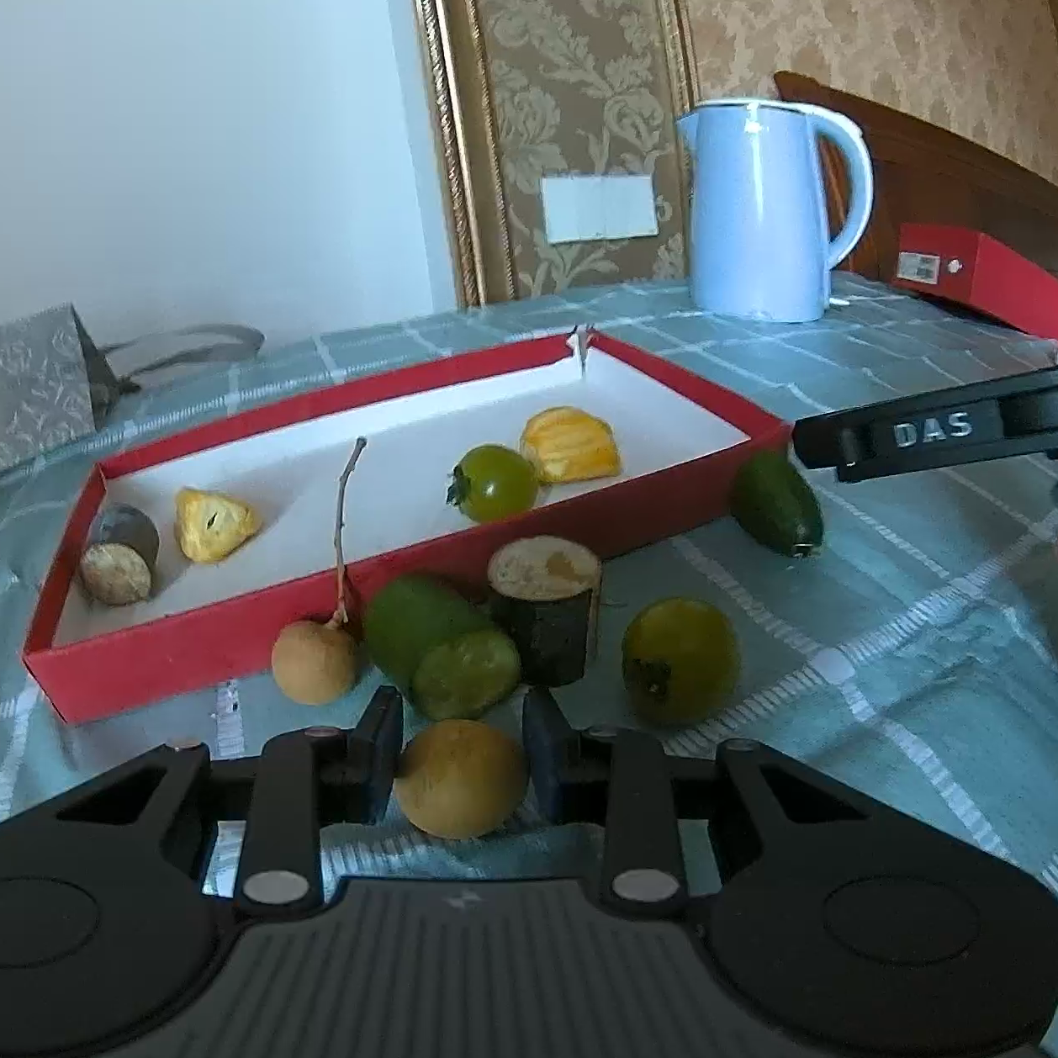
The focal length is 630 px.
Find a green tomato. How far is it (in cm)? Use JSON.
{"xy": [494, 482], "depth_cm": 25.2}
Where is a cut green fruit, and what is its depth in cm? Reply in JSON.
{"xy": [444, 648], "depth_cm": 17.0}
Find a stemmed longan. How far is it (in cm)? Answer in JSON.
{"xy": [315, 663], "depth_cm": 18.2}
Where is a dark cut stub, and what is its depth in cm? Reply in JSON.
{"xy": [545, 610], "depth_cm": 17.4}
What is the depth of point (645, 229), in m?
0.78
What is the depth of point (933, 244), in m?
0.58
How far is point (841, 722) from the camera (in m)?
0.16
